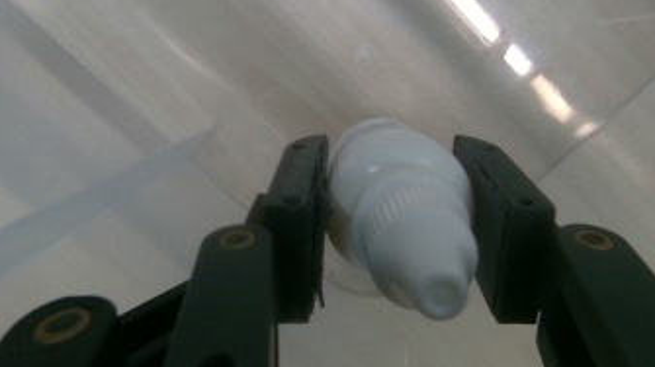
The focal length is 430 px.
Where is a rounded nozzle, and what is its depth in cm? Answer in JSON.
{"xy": [403, 229], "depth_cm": 6.9}
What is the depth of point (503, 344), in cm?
16.4
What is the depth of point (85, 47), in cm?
14.1
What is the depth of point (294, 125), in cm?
14.5
